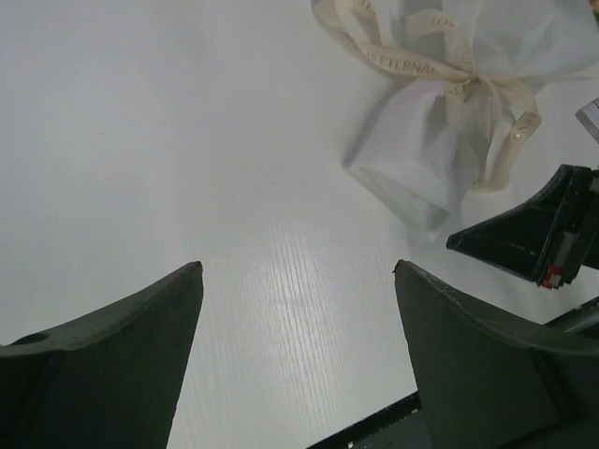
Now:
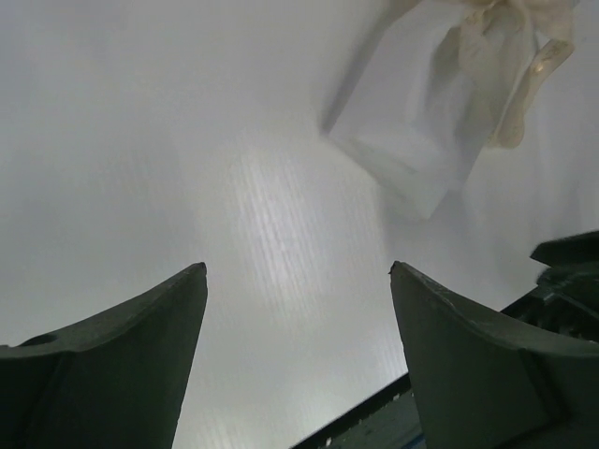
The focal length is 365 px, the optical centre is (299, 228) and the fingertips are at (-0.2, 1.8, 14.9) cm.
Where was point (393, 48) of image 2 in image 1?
[397, 109]
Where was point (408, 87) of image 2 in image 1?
[409, 133]
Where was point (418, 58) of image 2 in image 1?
[416, 116]
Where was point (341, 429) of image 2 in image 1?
[362, 435]
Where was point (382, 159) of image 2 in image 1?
[391, 187]
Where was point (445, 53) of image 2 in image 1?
[437, 114]
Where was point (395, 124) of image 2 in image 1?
[400, 157]
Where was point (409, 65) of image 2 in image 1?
[409, 120]
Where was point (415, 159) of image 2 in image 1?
[417, 185]
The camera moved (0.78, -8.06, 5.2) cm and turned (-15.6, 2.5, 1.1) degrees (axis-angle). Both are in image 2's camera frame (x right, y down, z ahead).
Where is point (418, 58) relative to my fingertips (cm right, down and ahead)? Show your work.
Same point in image 1: (416, 116)
Lens distortion: small
Corrected for the turn = (416, 116) rotated by (15.6, -2.5, -1.1) degrees = (410, -6)
Disparity in y = -6 - 58 = -64 px
Pixels from centre = -6 - 228 = -234 px
Depth = (focal length * move down - pixels from centre * move ahead) / disparity = (365 * (-8.06) - (-234) * 5.2) / (-64) = (-2941.9 - (-1216.8)) / (-64) = -1725.1 / (-64) = 27.0 cm
Right of the camera ≈ 9.0 cm
Down from the camera ≈ -12.7 cm
Offset = (right, down, depth) - fingertips = (9.0, -12.7, 27.0) - (-0.2, 1.8, 14.9) = (9.2, -14.5, 12.1) cm
Would closing now pinch that exact spot? no
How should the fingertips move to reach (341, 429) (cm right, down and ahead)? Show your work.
Same point in image 1: (362, 435)
Lens distortion: small
Corrected for the turn = (362, 435) rotated by (15.6, -2.5, -1.1) degrees = (343, 317)
Disparity in y = 317 - 429 = -112 px
Pixels from centre = 317 - 228 = 89 px
Depth = (focal length * move down - pixels from centre * move ahead) / disparity = (365 * (-8.06) - 89 * 5.2) / (-112) = (-2941.9 - 462.8) / (-112) = -3404.7 / (-112) = 30.4 cm
Right of the camera ≈ 3.6 cm
Down from the camera ≈ 17.0 cm
Offset = (right, down, depth) - fingertips = (3.6, 17.0, 30.4) - (-0.2, 1.8, 14.9) = (3.8, 15.2, 15.5) cm
Would closing now pinch that exact spot? no
